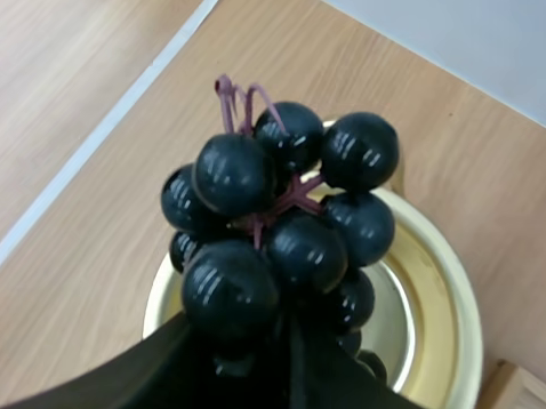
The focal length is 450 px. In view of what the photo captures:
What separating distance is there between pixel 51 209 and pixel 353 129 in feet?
0.936

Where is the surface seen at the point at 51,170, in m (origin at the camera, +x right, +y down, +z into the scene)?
(-0.165, -0.025, 0.342)

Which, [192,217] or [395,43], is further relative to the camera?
[395,43]

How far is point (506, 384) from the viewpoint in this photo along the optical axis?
0.238 meters

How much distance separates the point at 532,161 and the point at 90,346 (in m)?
0.321

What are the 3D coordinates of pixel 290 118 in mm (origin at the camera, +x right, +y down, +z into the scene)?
(5, -24, 122)

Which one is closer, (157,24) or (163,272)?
(163,272)

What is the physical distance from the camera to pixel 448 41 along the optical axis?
1.018ft

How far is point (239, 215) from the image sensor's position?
0.115m

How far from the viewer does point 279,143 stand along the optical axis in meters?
0.120

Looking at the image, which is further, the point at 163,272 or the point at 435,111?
the point at 435,111

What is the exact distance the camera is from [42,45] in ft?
1.219

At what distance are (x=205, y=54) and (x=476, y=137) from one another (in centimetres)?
21.1

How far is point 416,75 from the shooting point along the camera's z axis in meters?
0.314

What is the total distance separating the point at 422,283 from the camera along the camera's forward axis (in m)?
0.214

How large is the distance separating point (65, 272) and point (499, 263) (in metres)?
0.293

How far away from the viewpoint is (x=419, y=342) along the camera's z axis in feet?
0.680

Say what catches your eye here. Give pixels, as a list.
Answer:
- grapes (278, 230)
